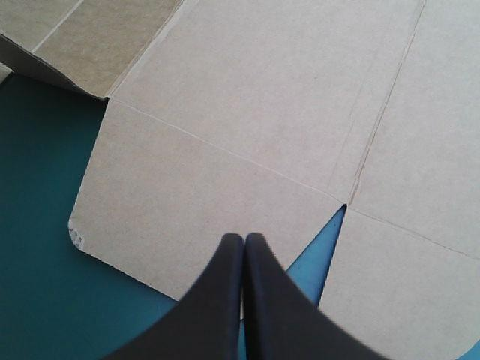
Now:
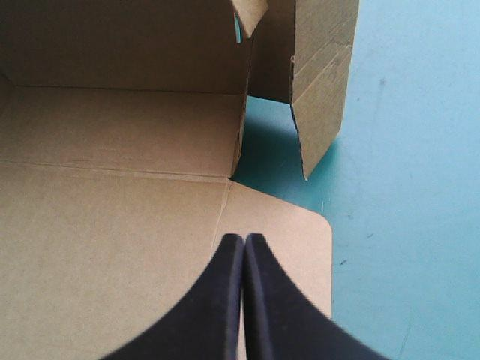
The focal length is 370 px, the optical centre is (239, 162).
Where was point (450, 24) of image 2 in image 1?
out of view
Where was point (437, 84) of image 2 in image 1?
out of view
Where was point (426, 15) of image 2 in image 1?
out of view
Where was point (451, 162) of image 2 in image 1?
out of view
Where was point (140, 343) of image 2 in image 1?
on the gripper
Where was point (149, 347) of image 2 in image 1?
on the gripper
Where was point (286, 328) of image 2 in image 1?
on the gripper
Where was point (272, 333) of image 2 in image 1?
on the gripper
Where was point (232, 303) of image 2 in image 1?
on the gripper
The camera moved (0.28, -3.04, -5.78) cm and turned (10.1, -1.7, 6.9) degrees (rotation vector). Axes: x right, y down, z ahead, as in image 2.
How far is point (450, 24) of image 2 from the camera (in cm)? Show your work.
Match in image 1: out of view, so can't triangulate
Estimated depth: about 44.8 cm
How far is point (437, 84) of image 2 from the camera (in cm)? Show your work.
Match in image 1: out of view, so can't triangulate
Estimated depth: about 39.4 cm
